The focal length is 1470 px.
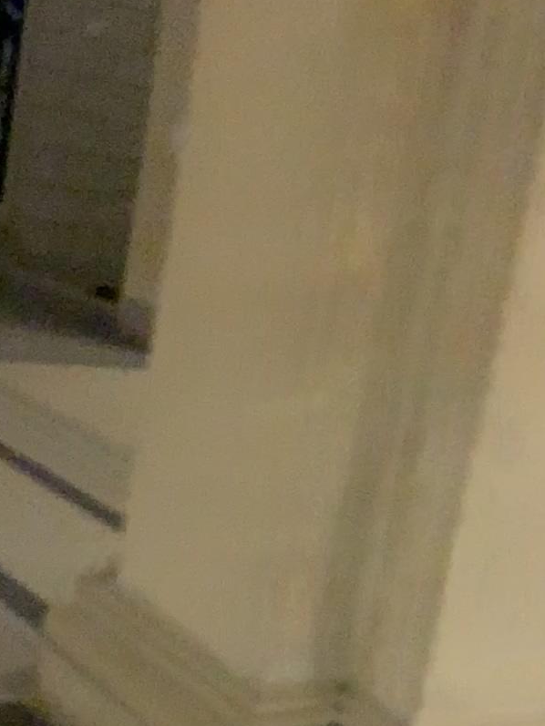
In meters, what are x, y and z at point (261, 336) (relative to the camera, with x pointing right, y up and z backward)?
(-0.02, 0.04, -2.44)

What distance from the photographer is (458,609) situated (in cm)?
241

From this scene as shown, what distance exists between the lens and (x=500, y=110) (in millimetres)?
2282

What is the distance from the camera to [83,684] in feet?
8.79

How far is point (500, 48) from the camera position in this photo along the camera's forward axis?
228cm

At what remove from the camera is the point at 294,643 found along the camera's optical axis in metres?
2.45

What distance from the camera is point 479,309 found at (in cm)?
231

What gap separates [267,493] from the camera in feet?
7.97

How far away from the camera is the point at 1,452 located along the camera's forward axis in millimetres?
4901

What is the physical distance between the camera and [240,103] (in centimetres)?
253
